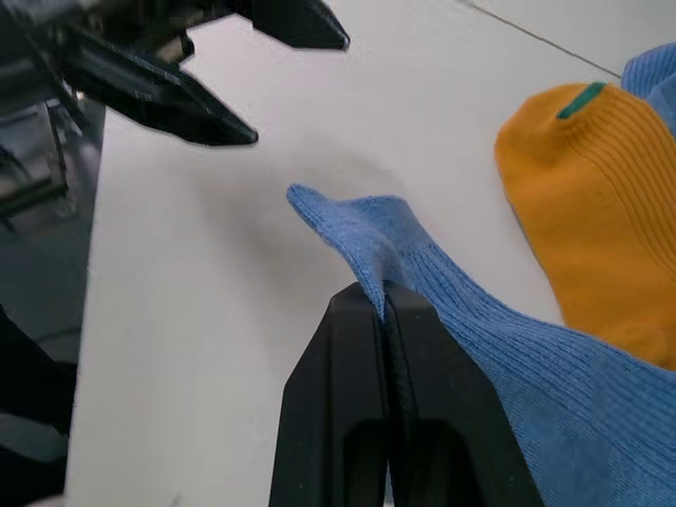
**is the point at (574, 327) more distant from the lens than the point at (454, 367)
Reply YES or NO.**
YES

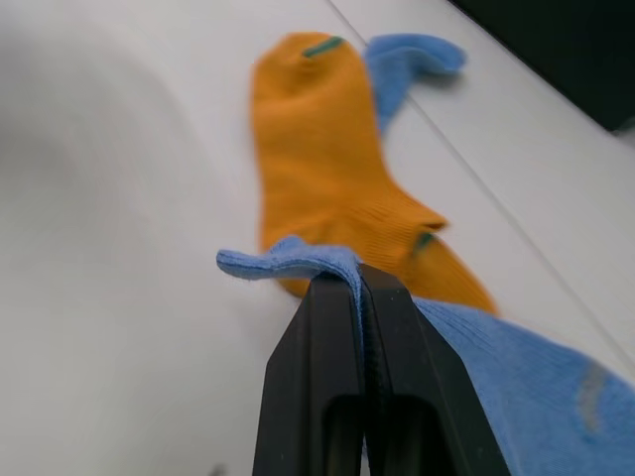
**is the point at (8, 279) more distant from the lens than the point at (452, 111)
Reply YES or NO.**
NO

